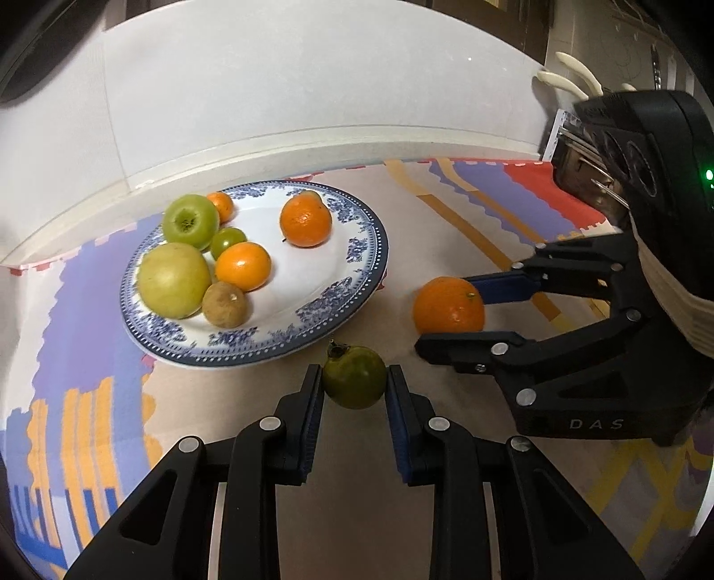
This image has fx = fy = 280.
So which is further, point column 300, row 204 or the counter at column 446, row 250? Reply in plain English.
That would be the counter at column 446, row 250.
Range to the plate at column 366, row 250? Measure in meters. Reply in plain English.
Maybe 0.196m.
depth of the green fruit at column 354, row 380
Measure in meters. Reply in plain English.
About 0.108m from the camera.
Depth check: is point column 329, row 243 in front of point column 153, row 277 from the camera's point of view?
No
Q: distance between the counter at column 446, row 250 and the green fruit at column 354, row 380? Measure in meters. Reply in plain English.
0.159m
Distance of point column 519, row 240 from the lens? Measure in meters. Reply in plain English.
Depth: 0.248m.
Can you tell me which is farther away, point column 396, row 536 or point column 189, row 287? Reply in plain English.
Point column 189, row 287 is deeper.
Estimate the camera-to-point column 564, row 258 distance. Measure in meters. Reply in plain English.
0.118m or so.
